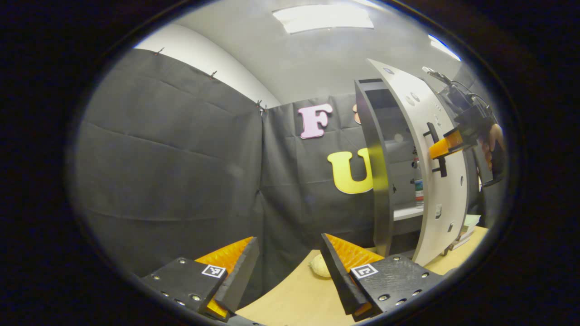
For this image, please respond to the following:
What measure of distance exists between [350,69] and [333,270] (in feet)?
8.783

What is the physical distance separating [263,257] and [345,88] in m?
3.084

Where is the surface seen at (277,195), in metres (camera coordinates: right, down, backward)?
(-0.091, 0.257, -1.036)

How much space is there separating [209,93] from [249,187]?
80.3 centimetres

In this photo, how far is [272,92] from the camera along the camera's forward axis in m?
2.560

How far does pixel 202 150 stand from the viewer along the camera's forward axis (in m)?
0.696

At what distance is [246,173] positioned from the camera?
0.996 m

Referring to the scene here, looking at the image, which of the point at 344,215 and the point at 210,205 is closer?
the point at 210,205

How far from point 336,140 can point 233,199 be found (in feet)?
2.755

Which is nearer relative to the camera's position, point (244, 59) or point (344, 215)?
point (344, 215)

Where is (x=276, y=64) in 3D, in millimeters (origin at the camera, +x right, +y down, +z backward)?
(-203, -1795, -1757)

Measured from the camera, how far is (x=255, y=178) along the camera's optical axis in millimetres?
1070

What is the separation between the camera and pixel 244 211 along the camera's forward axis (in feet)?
2.907

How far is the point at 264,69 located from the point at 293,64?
47.5cm

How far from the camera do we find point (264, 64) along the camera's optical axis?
1.751 metres

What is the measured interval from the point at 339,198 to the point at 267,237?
2.134 feet

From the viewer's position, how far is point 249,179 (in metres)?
1.004

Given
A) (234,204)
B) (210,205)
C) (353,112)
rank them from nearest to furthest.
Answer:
1. (210,205)
2. (234,204)
3. (353,112)

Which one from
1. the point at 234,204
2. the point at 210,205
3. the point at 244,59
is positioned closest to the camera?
the point at 210,205

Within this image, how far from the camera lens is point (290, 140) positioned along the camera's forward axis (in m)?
1.125

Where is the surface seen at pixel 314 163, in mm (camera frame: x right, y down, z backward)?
(177, -7, -1006)

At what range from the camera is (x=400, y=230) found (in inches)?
21.14

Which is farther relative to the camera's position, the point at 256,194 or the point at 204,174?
the point at 256,194
